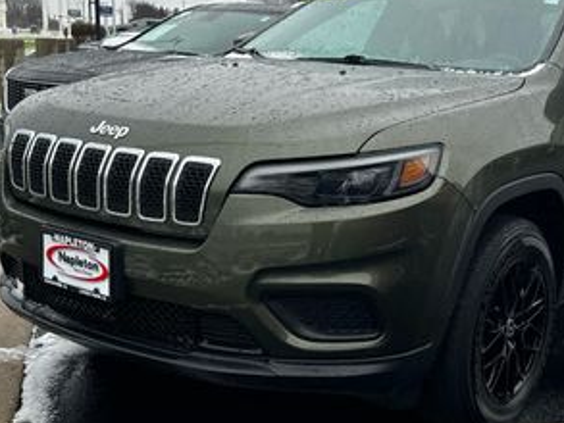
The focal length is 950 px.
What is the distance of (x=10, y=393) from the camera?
4.00m

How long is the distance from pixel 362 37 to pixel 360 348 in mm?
1848

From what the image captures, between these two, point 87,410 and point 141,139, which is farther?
point 87,410

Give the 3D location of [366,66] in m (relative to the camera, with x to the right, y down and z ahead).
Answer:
(0.36, -0.61, 3.95)

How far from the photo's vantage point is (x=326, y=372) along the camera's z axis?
2.95 meters

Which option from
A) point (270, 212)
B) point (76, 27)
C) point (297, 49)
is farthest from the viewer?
point (76, 27)

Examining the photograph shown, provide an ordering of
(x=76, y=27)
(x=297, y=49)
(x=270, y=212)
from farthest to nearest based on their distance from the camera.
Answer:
(x=76, y=27) → (x=297, y=49) → (x=270, y=212)

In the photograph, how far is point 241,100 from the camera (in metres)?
3.26

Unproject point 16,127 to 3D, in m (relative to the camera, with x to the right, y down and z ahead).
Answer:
(-0.99, -0.32, 3.66)

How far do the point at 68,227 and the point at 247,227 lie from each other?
0.72 meters

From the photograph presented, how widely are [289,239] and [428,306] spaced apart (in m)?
0.52

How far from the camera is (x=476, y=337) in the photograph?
10.7 feet

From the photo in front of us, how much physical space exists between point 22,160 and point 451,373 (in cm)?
172

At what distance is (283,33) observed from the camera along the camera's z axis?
473 cm

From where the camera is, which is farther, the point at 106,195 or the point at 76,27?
the point at 76,27

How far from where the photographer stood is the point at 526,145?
339 cm

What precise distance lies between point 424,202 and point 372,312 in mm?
380

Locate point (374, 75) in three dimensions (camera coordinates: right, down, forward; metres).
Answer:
(0.36, -0.53, 3.65)

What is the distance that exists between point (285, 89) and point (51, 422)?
156cm

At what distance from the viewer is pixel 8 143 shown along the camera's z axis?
365 centimetres

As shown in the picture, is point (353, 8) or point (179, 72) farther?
point (353, 8)

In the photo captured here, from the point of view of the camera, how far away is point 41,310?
11.5ft

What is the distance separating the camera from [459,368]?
3.24 meters
